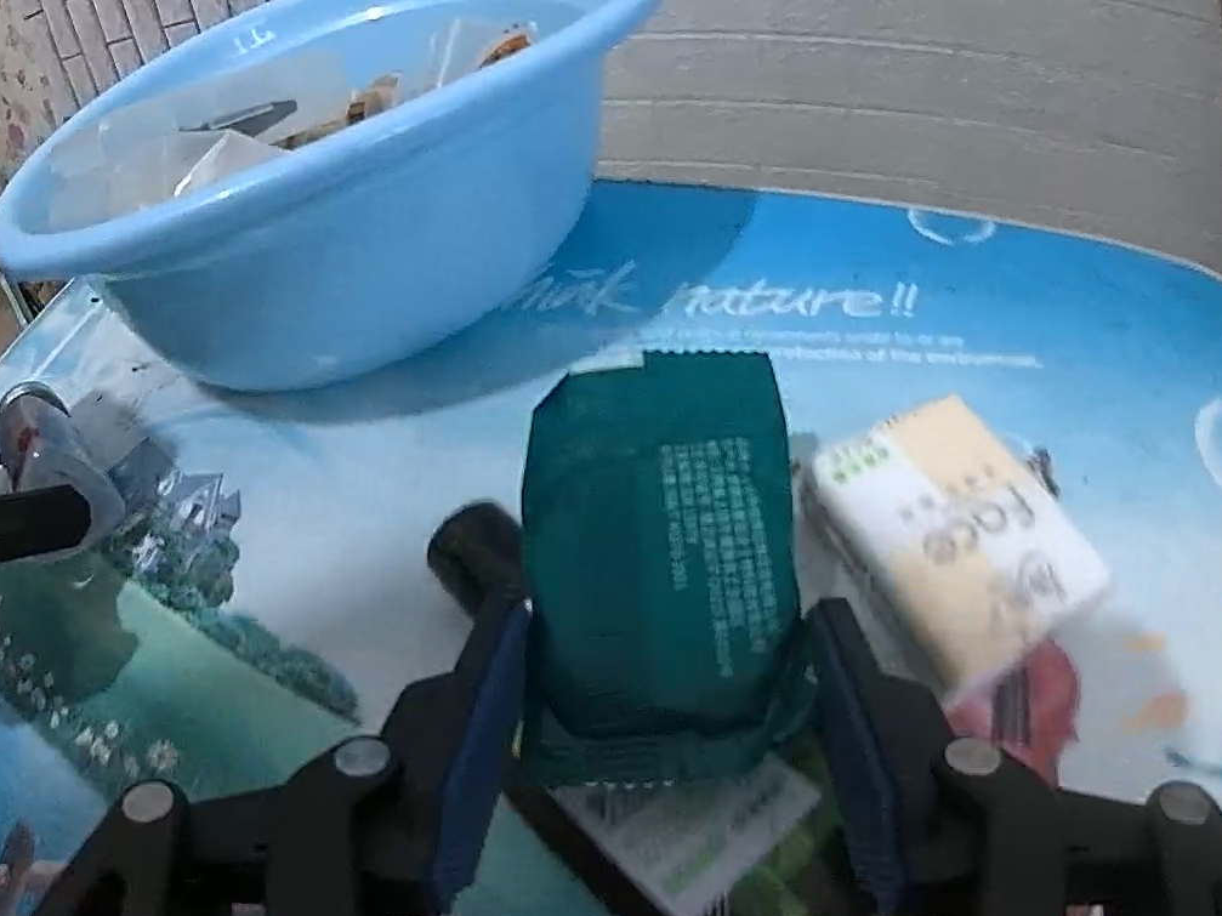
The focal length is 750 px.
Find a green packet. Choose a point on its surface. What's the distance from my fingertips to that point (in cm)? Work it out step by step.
Where the fingertips would meet: at (674, 625), depth: about 12.9 cm
Green packet: at (659, 568), depth: about 11.5 cm
Forward = object depth - fingertip depth = 11.5 - 12.9 = -1.4 cm
Right of the fingertips: about -0.2 cm
Down from the fingertips: about -1.4 cm
Straight-line distance = sqrt(forward^2 + right^2 + down^2) = sqrt((-1.4)^2 + (-0.2)^2 + (-1.4)^2) = 2.0 cm
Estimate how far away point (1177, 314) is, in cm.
22.1
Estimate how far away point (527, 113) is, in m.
0.18
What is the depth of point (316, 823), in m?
0.06
